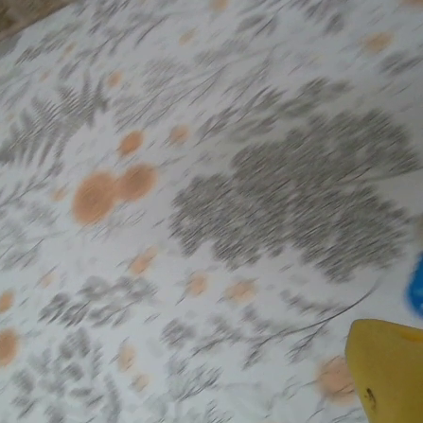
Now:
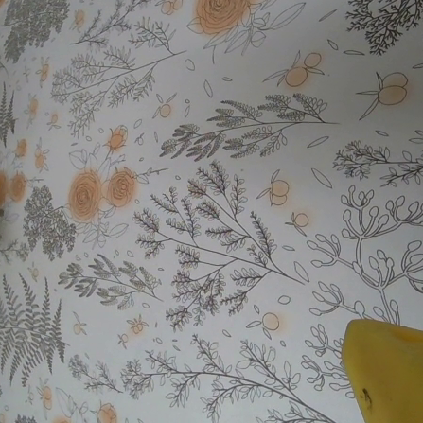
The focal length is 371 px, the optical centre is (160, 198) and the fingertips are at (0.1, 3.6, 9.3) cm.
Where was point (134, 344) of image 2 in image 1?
out of view
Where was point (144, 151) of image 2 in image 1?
[26, 315]
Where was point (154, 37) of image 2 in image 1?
[43, 217]
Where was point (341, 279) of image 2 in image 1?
out of view
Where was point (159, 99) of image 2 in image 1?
[42, 270]
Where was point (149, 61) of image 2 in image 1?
[37, 237]
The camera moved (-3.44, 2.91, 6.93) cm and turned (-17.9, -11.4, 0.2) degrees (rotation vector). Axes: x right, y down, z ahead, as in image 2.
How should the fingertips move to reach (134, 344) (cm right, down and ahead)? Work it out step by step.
Match in image 1: out of view, so can't triangulate
Estimated depth ≈ 24.8 cm
Right of the camera = (x − centre x) × depth / focal length = (134 − 160) × 24.8 / 371 = -1.7 cm
Down from the camera = (y − centre y) × depth / focal length = (344 − 198) × 24.8 / 371 = 9.8 cm
Offset = (right, down, depth) − fingertips = (-1.7, 9.8, 24.8) − (0.1, 3.6, 9.3) = (-1.8, 6.2, 15.5) cm
Would the fingertips close on that exact spot? no
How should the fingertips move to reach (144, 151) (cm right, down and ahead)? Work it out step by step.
Match in image 1: (26, 315)
Lens distortion: small
Corrected for the turn = (26, 315) rotated by (17.9, 11.4, -0.2) degrees = (110, 193)
Parallax in y = 193 − 151 = 42 px
Pixels from centre = 193 − 198 = -5 px
Depth = (focal length × move down − pixels from centre × move ahead) / parallax = (371 × 2.91 − (-5) × 6.93) / 42 = (1079.61 − (-34.65)) / 42 = 1114.26 / 42 = 26.5 cm
Right of the camera = (x − centre x) × depth / focal length = (144 − 160) × 26.5 / 371 = -1.1 cm
Down from the camera = (y − centre y) × depth / focal length = (151 − 198) × 26.5 / 371 = -3.4 cm
Offset = (right, down, depth) − fingertips = (-1.1, -3.4, 26.5) − (0.1, 3.6, 9.3) = (-1.2, -7.0, 17.2) cm
Would the fingertips close on that exact spot? no
